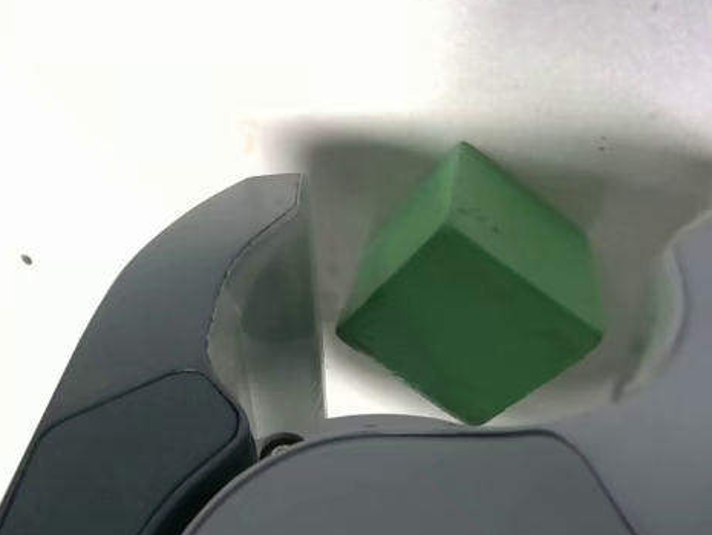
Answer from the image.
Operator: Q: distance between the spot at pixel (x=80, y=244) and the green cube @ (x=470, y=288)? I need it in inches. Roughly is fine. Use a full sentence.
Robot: The green cube @ (x=470, y=288) lies at a distance from the spot at pixel (x=80, y=244) of about 5 in.
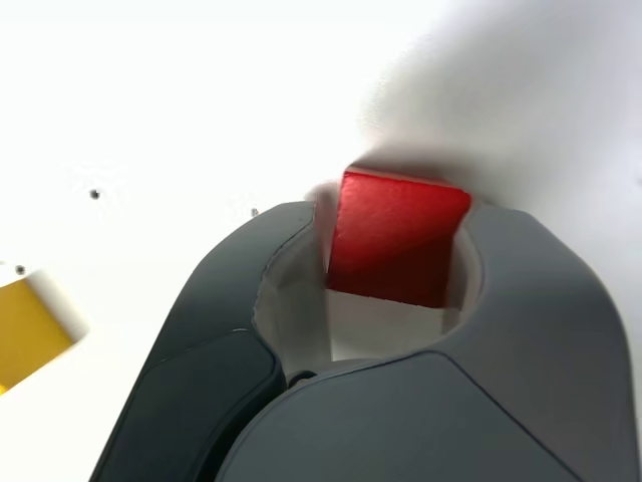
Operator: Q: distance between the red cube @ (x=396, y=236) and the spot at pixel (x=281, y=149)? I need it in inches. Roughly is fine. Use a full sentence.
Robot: The spot at pixel (x=281, y=149) lies at a distance from the red cube @ (x=396, y=236) of about 3 in.
